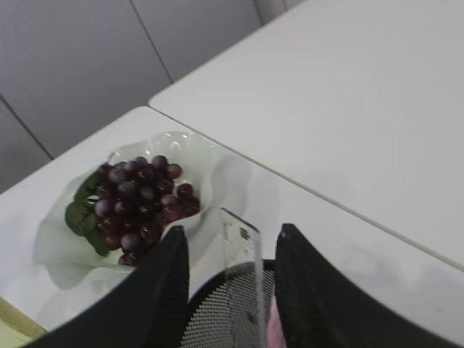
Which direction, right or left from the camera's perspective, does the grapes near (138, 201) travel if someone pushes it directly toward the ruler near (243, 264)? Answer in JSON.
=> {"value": "right"}
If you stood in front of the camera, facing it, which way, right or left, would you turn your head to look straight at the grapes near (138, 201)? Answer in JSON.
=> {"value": "right"}
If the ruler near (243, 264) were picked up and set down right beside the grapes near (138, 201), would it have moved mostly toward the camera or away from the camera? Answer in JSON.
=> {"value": "away from the camera"}
